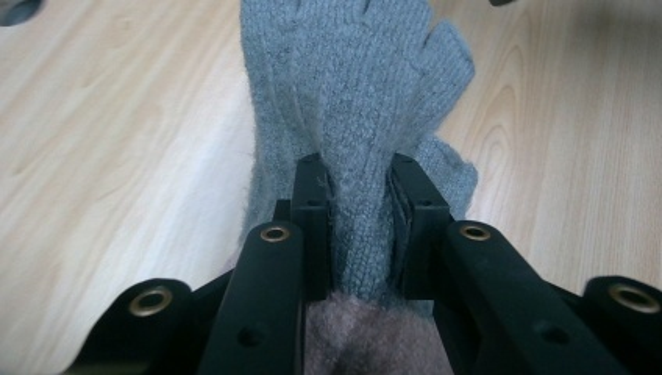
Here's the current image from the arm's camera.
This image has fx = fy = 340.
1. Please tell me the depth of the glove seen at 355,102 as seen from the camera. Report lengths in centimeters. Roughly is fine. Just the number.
10
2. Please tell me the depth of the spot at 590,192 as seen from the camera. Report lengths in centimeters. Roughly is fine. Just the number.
23
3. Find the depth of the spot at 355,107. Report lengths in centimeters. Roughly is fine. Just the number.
10
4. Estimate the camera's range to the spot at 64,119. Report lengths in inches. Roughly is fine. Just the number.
10
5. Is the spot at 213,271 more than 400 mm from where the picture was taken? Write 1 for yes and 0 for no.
0
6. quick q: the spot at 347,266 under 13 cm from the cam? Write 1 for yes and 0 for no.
1
